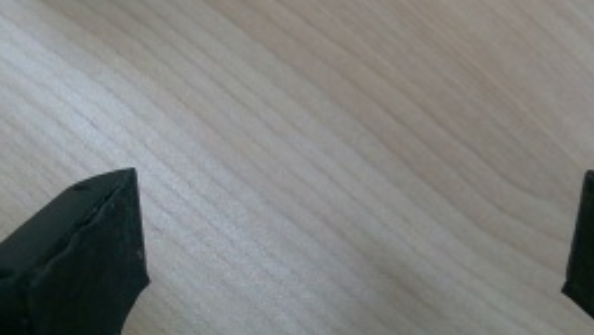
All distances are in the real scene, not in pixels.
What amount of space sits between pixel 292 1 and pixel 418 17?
0.139 feet

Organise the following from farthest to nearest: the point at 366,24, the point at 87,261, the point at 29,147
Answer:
the point at 366,24
the point at 29,147
the point at 87,261

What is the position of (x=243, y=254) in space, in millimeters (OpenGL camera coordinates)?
(-13, -22, -129)

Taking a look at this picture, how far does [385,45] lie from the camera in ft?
0.52

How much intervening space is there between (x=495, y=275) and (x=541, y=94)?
0.214 feet

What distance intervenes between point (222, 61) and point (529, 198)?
10.0 centimetres

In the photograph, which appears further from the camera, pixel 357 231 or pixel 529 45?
pixel 529 45

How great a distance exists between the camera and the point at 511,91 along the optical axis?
0.16 metres

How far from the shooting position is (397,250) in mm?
137

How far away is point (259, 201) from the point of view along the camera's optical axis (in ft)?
0.44

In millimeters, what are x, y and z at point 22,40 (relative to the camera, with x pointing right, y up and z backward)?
(-74, 34, -137)

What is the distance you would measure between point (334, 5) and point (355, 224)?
7.1 cm

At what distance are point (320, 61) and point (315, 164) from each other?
3.3 centimetres

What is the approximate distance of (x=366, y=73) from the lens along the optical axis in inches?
6.08

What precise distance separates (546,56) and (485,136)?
0.139 ft

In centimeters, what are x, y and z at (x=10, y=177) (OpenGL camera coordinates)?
(-7.0, -0.3, -12.5)

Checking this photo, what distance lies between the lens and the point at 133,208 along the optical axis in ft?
0.30

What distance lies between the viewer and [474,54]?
165 millimetres

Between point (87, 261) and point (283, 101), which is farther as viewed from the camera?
point (283, 101)

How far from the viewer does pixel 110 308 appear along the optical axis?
8.2 centimetres

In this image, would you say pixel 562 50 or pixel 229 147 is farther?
pixel 562 50

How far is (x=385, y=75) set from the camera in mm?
155

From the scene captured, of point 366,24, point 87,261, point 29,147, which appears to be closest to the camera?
point 87,261
